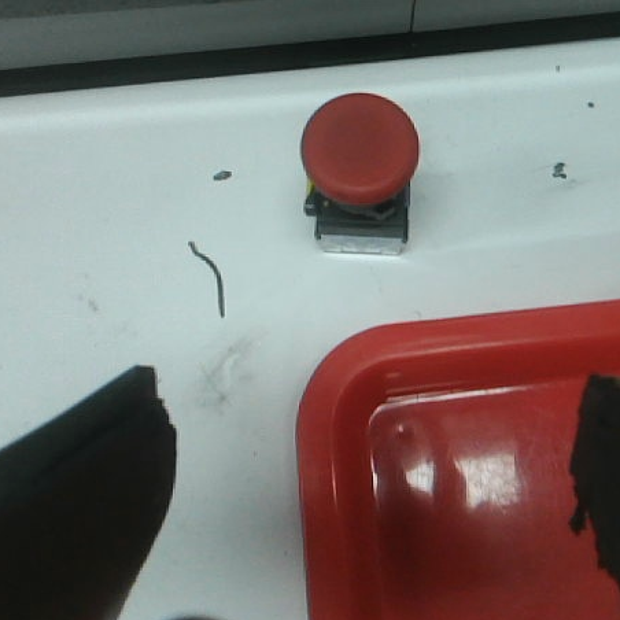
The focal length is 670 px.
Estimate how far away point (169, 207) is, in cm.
28.6
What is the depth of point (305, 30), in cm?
29.2
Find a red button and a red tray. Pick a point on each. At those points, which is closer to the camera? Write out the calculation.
Red button: pixel (358, 139), depth ~ 21.6 cm
Red tray: pixel (438, 425), depth ~ 26.1 cm
Depths: 21.6 < 26.1
Closer to the camera: red button
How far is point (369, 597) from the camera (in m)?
0.236
